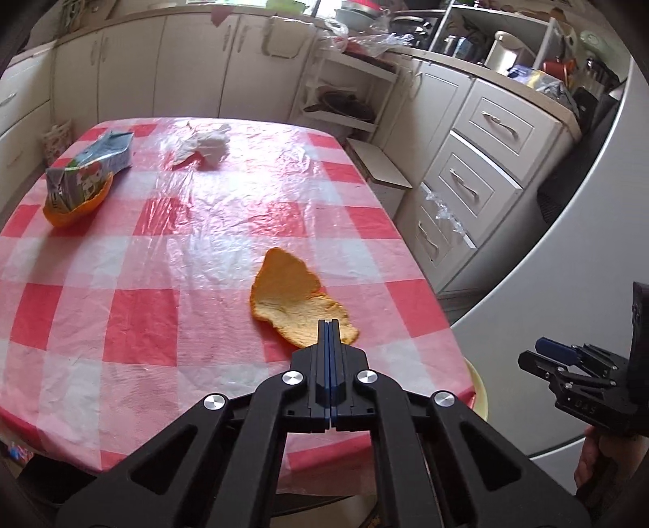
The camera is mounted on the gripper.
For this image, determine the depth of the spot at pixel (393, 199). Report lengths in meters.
0.873 meters
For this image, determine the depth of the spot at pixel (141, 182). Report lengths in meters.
0.210 meters
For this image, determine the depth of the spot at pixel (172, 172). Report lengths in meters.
0.237 meters
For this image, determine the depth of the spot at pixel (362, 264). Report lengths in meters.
0.222 meters
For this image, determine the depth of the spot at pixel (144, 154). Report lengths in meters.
0.244 meters
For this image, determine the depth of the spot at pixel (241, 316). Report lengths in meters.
0.155 meters
